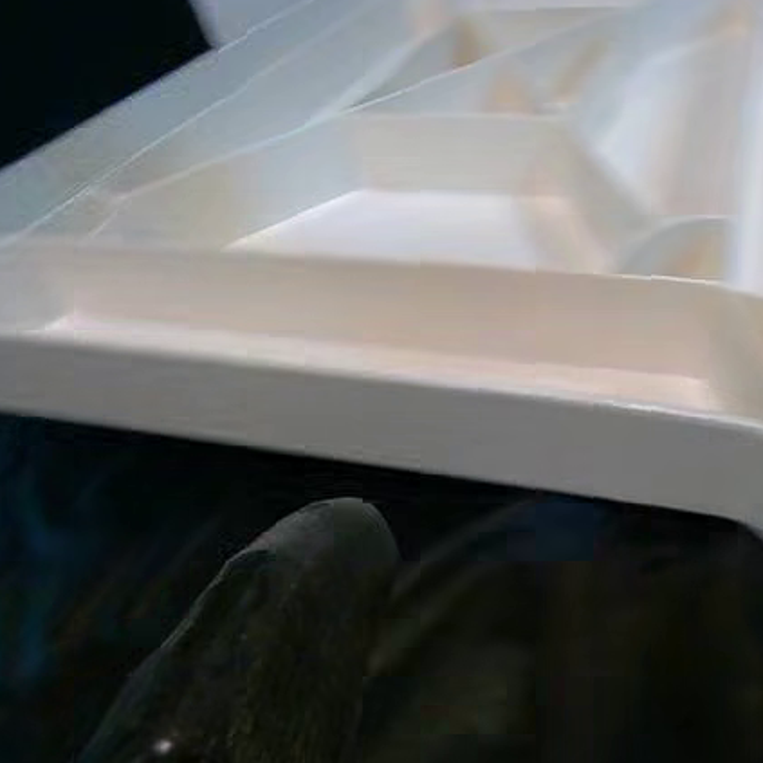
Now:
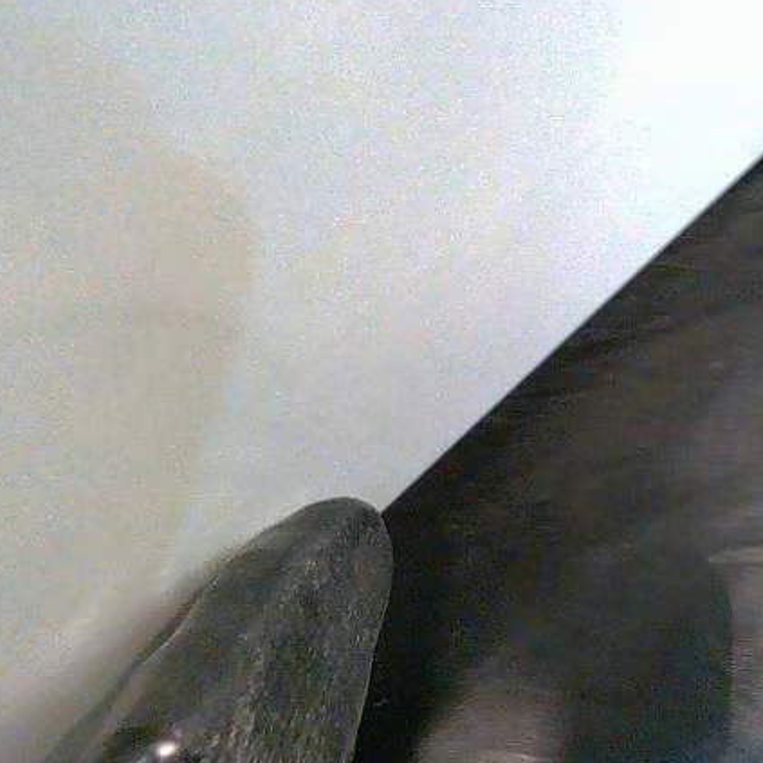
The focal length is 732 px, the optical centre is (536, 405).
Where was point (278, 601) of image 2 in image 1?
on the gripper
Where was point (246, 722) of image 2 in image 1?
on the gripper
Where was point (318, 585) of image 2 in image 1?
on the gripper
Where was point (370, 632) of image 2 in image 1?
on the gripper
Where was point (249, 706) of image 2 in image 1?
on the gripper
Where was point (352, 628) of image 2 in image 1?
on the gripper
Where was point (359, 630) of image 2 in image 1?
on the gripper
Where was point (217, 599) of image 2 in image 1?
on the gripper
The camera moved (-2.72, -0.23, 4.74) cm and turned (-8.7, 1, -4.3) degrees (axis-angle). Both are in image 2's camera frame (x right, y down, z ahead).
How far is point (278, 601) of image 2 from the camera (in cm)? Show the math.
Match in image 1: it moves with the camera, so can't triangulate
Depth by eye ≈ 6.9 cm
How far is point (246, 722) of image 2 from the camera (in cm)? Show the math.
Match in image 1: it moves with the camera, so can't triangulate
Depth by eye ≈ 6.1 cm
